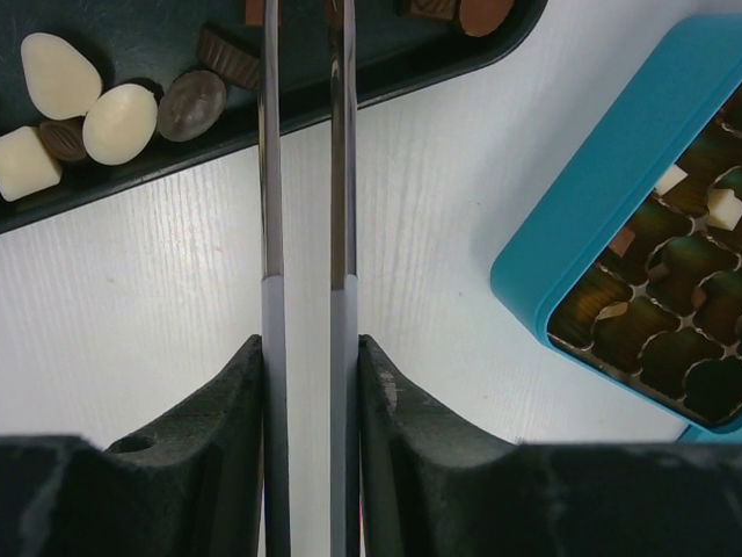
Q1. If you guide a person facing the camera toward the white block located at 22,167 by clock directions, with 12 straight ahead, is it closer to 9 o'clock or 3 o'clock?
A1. 3 o'clock

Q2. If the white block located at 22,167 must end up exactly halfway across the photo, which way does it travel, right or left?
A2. Right

